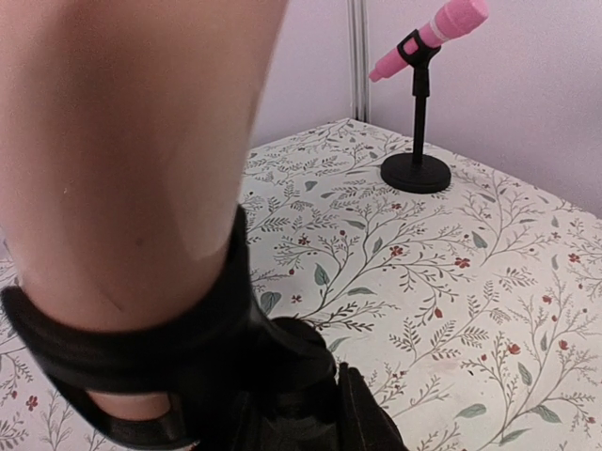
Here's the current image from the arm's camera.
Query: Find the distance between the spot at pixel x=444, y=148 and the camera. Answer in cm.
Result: 55.7 cm
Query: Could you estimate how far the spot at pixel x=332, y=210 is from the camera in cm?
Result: 41.5 cm
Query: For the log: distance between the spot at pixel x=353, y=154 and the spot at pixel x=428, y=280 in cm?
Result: 31.1 cm
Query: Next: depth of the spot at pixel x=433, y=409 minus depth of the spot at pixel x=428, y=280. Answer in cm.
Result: -10.7 cm
